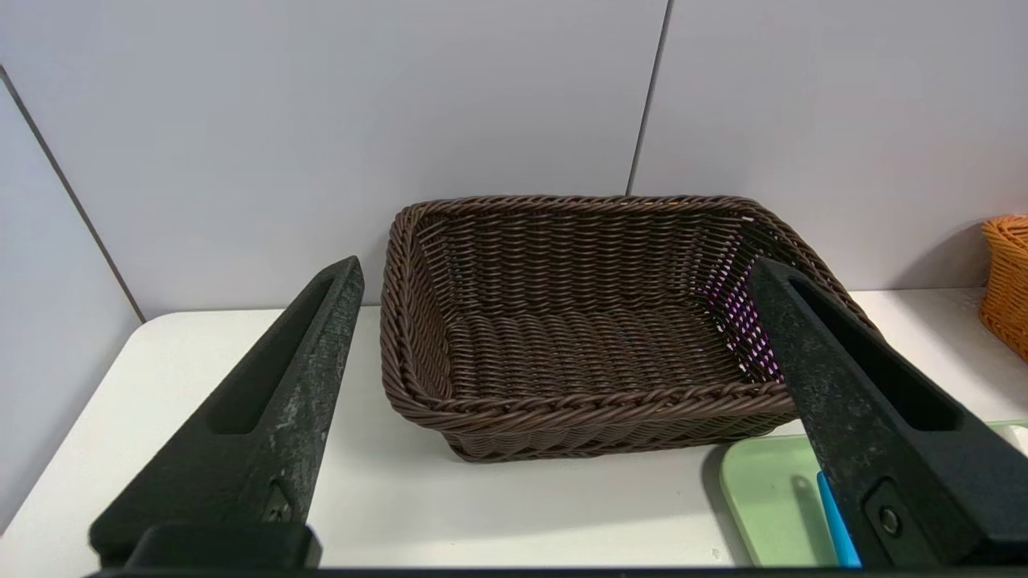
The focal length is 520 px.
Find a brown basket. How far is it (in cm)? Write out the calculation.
Pixel: (576, 343)
Endpoints: (626, 197), (626, 451)
Span in the image = 451 − 197 = 254 px
Actual span ≈ 18.9 cm
Distance from the camera = focal length × actual span ÷ span in the image = 520 × 18.9 ÷ 254 = 38.7 cm
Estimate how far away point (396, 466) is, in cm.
34.3
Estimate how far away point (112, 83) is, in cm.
32.7
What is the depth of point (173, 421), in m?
0.362
